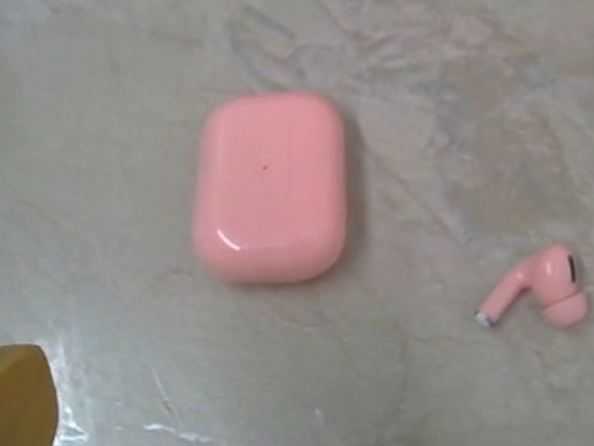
Q1. Which way along the image's horizontal axis does the pink case seen at 270,203 need to go to meet the small pink earbud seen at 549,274? Reply with left or right.
A1. right

Q2. To head to the pink case seen at 270,203, should the small pink earbud move down or up in the image?
A2. up

Q3. Does moving the gripper forward 0.042 meters result in the fingertips stopping short of the pink case seen at 270,203?
A3. yes

